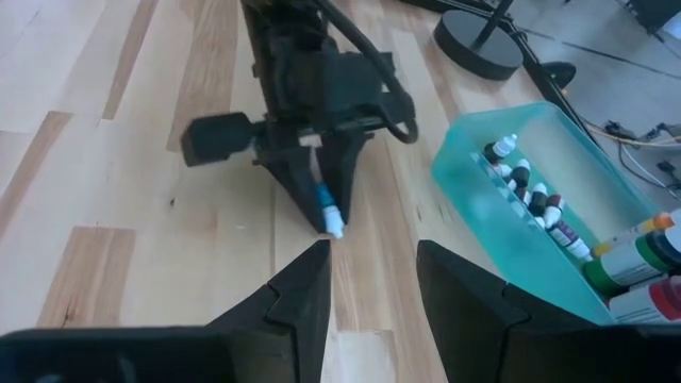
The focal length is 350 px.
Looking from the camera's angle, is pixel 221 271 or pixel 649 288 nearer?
pixel 221 271

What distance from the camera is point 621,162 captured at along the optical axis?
7.643ft

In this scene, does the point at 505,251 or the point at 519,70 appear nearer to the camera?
the point at 505,251

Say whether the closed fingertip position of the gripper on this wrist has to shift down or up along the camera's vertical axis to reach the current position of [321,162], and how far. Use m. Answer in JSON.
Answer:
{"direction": "up", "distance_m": 0.045}

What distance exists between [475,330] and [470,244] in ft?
0.911

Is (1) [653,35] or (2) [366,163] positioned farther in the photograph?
(1) [653,35]

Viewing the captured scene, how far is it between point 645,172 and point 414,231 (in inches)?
113.21

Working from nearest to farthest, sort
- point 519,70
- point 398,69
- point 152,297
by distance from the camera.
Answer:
point 152,297, point 398,69, point 519,70

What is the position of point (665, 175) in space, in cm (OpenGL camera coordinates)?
(228.5, 13.2, -241.7)

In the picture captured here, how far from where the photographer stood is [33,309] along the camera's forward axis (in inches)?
7.60

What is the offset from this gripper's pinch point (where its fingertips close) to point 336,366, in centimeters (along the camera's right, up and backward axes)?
(-1.4, -9.6, -11.8)

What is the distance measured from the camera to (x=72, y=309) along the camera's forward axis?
0.653 feet

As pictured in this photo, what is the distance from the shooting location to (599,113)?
2628 mm

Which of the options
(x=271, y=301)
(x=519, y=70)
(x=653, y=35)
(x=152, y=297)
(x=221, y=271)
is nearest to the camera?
(x=271, y=301)

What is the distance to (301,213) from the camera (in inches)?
11.30

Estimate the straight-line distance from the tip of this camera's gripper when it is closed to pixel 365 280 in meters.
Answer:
0.169

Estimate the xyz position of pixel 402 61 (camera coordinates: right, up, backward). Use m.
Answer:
(0.085, 0.186, -0.483)

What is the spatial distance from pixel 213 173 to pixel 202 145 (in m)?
0.049

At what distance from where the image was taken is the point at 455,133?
327 millimetres

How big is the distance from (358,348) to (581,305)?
17.0cm

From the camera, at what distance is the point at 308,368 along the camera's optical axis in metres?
0.072

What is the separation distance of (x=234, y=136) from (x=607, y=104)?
3.412 metres

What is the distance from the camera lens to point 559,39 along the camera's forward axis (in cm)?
324.9

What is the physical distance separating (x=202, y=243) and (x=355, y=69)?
0.530ft

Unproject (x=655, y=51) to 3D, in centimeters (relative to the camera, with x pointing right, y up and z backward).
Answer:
(364.3, 164.8, -397.8)

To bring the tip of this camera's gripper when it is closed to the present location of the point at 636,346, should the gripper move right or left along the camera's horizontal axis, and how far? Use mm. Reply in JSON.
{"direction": "right", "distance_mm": 20}

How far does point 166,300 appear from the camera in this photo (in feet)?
0.713
